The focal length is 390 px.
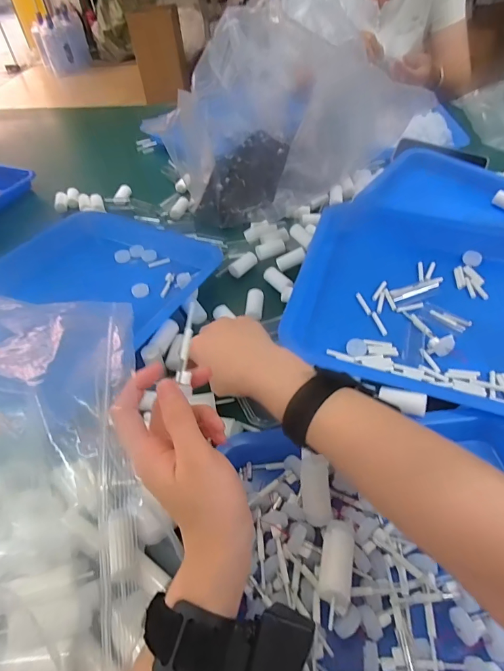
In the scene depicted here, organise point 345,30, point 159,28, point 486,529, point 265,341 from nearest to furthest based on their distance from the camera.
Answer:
point 486,529
point 265,341
point 345,30
point 159,28

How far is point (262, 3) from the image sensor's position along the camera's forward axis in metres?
0.550

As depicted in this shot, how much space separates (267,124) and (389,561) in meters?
0.725

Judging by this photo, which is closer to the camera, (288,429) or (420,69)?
(288,429)

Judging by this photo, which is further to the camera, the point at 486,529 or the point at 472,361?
the point at 472,361

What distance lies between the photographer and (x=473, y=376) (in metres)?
0.394

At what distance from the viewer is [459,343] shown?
1.379 feet

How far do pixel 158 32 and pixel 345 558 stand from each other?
289.8cm

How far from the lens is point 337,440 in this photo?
0.252 meters

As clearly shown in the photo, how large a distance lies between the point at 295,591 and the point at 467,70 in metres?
1.205

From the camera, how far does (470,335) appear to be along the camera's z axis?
0.425m

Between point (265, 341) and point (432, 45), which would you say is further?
point (432, 45)

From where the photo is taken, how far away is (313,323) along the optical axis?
1.417 ft

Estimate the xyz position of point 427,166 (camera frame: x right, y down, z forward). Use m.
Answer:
(0.284, -0.275, 0.630)

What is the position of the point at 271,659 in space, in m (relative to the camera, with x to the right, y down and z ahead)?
(0.011, 0.186, 0.223)

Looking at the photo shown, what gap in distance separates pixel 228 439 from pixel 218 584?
14.8cm

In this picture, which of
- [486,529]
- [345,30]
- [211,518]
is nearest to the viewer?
[486,529]

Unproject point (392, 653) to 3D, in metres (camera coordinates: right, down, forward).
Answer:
(0.091, 0.206, 0.252)

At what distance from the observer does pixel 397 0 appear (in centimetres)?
94.8

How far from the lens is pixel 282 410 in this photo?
28.1cm

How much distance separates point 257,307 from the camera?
19.54 inches

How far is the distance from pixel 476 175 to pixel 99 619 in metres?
0.740

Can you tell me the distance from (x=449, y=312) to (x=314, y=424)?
26.9 centimetres
